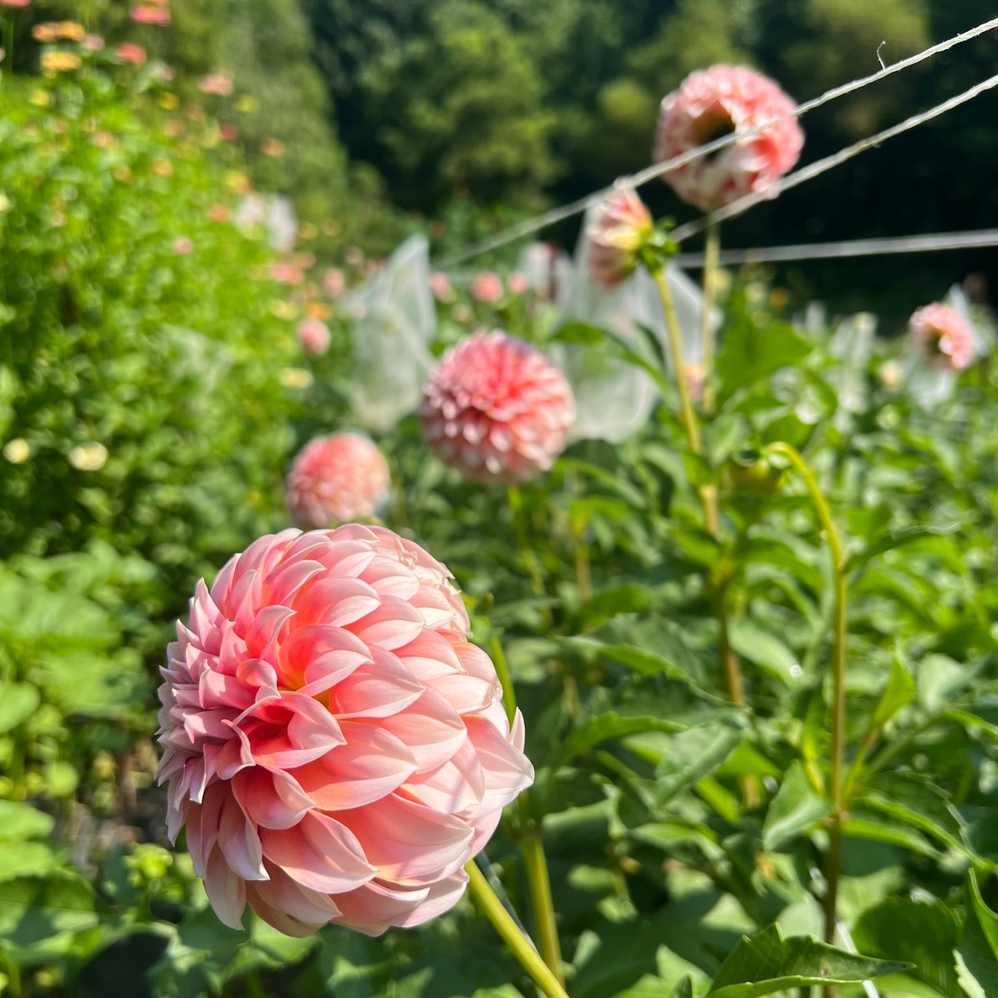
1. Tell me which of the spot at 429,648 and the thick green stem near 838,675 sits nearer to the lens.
the spot at 429,648
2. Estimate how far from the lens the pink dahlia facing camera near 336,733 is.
36.0 cm
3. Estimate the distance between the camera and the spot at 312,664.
36.9 cm
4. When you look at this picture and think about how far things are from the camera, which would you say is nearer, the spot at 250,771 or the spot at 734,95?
the spot at 250,771
